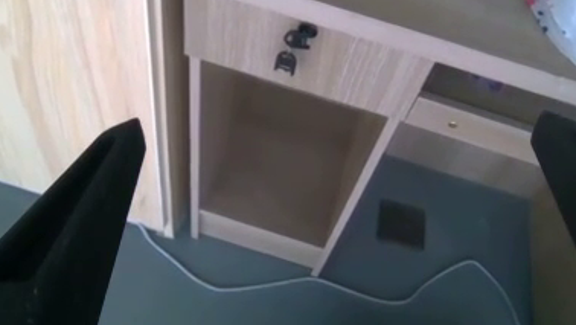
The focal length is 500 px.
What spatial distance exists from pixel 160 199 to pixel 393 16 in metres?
0.570

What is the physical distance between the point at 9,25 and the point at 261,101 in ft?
2.047

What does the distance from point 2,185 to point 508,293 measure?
3.828ft

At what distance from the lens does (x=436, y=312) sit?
1093 millimetres

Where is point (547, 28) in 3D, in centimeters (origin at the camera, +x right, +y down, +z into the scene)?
(28.0, -14.4, 53.4)

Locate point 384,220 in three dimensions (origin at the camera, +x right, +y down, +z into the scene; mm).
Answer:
(231, 139, 1198)

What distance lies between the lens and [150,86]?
67.6cm

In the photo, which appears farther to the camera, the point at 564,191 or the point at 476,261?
the point at 476,261

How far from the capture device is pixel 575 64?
1.707 ft

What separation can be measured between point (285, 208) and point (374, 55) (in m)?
0.535

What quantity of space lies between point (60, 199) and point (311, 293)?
40.04 inches

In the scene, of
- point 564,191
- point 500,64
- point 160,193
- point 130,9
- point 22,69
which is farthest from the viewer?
point 160,193

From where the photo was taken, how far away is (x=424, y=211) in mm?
1234

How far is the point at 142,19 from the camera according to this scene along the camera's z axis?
0.585 m

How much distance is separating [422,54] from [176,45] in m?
0.320

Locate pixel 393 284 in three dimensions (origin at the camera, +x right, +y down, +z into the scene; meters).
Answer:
(0.235, 0.271, 1.116)

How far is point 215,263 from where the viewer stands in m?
1.086

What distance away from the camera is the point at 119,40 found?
622 millimetres

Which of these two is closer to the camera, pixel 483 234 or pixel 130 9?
pixel 130 9

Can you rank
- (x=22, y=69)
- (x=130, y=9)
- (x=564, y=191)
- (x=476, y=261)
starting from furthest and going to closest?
1. (x=476, y=261)
2. (x=22, y=69)
3. (x=130, y=9)
4. (x=564, y=191)

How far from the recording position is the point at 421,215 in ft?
4.007

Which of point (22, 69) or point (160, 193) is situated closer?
point (22, 69)

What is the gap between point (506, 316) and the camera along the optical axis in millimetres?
1111
